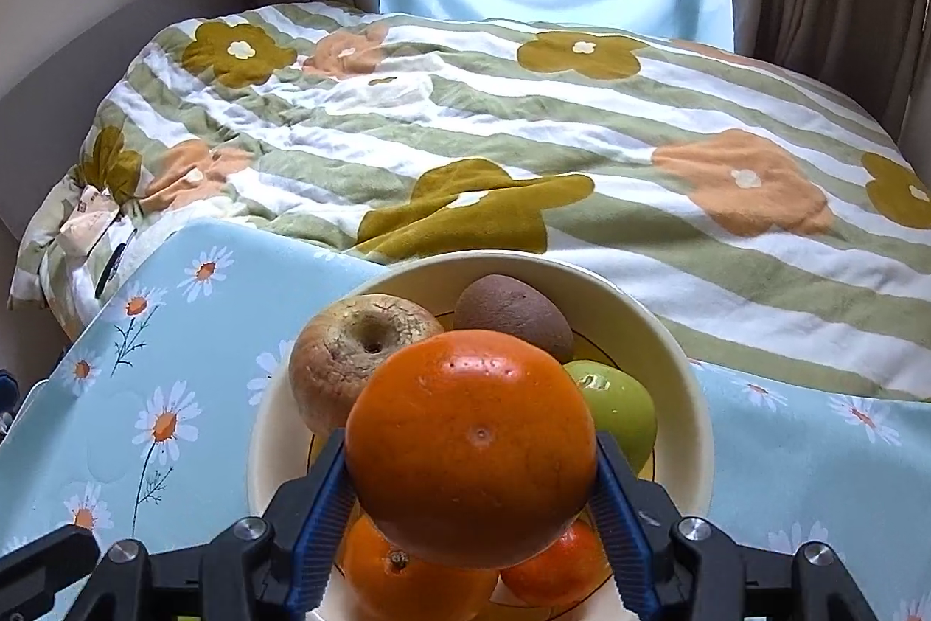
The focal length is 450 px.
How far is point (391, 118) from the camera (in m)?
0.75
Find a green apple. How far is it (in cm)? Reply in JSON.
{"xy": [620, 402], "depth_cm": 15.4}
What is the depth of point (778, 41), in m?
0.82
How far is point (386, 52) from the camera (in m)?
0.91
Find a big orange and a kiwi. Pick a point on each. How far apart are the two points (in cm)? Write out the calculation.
Big orange: at (472, 465), depth ≈ 8.7 cm
Kiwi: at (497, 302), depth ≈ 20.4 cm
Difference in the image plane ≈ 4.0 cm
Depth difference = 20.4 − 8.7 = 11.7 cm
Straight-line distance = √(difference in the image plane² + depth difference²) = √(4.0² + 11.7²) = 12.4 cm
